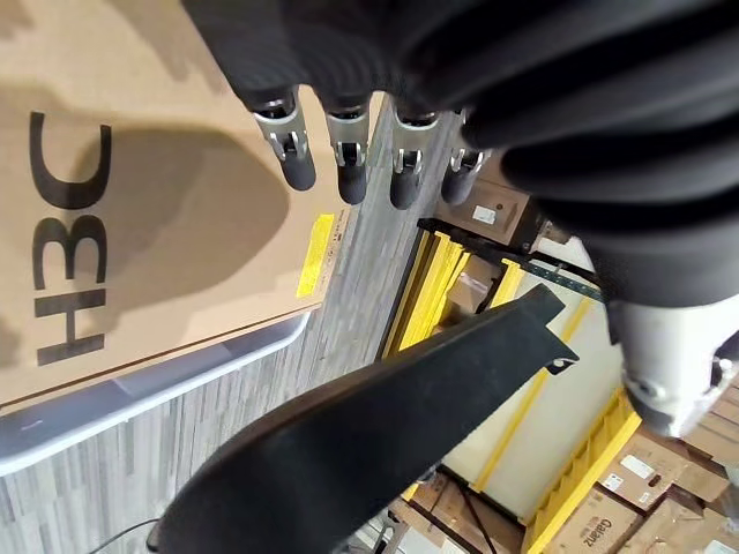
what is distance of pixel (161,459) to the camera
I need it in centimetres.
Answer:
121.8 centimetres
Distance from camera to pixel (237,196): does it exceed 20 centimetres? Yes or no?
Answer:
yes
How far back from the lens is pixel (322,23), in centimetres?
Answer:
6.3 centimetres
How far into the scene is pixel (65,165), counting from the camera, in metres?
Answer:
0.209 metres
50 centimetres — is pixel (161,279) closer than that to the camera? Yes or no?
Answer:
yes
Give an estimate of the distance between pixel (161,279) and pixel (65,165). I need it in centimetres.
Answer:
9.6 centimetres
